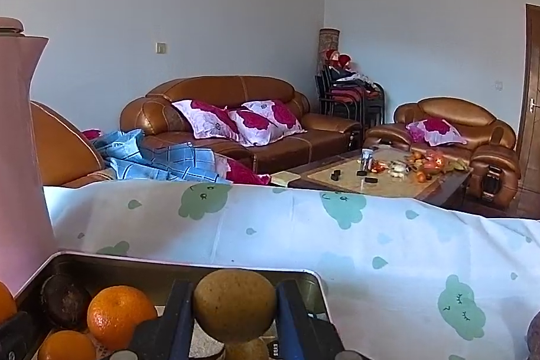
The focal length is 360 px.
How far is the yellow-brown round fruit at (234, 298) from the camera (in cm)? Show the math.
Physical span ~ 2.4 cm
Edges: (234, 269), (234, 342)
Span in pixels = 342 - 269 = 73 px
Distance from the camera = focal length * physical span / span in pixels = 360 * 2.4 / 73 = 11.8 cm
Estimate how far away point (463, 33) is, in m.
3.195
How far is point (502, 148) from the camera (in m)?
2.725
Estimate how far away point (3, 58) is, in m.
0.205
